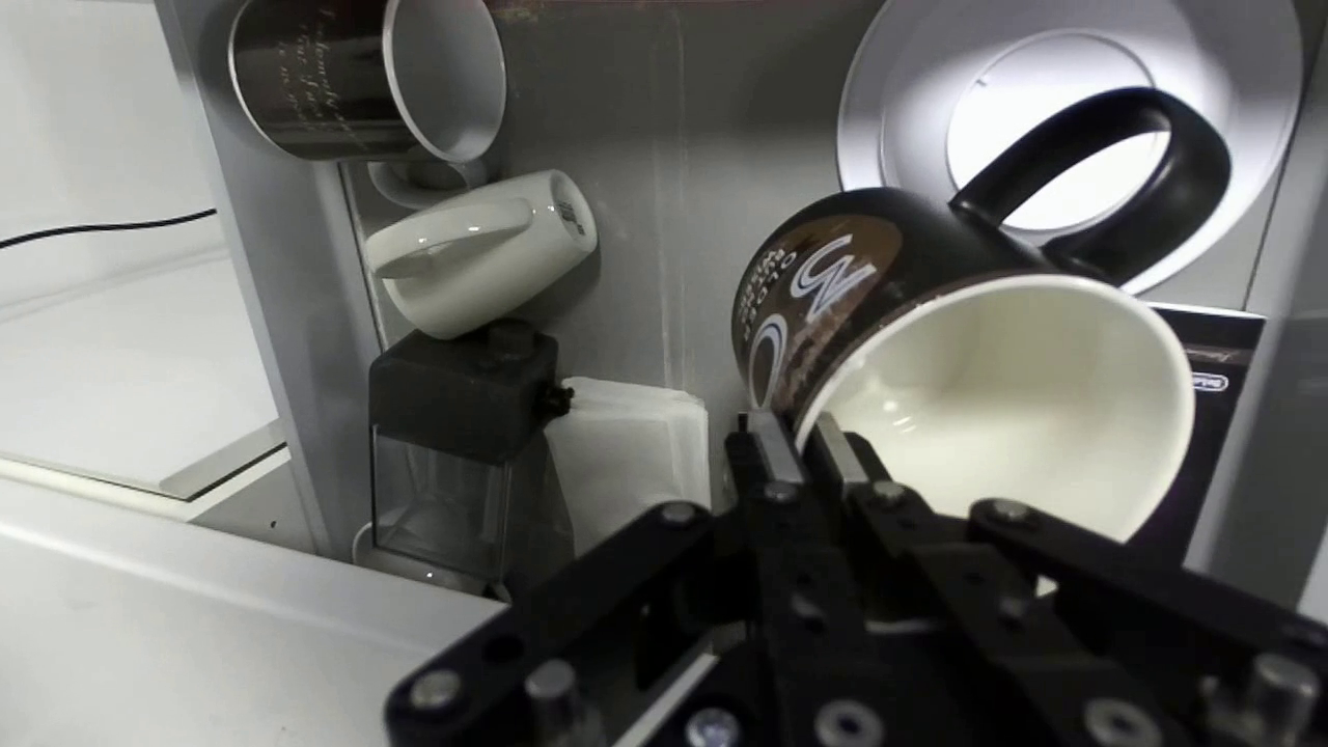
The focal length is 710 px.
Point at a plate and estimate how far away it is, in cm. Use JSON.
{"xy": [881, 113], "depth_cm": 31.4}
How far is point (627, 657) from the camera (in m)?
0.103
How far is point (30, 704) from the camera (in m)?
0.471
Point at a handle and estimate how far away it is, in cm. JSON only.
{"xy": [1198, 192], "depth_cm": 14.4}
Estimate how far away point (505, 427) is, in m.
0.387
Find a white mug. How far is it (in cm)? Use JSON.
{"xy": [489, 260], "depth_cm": 35.9}
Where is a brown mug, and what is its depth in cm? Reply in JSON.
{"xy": [322, 87], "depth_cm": 32.6}
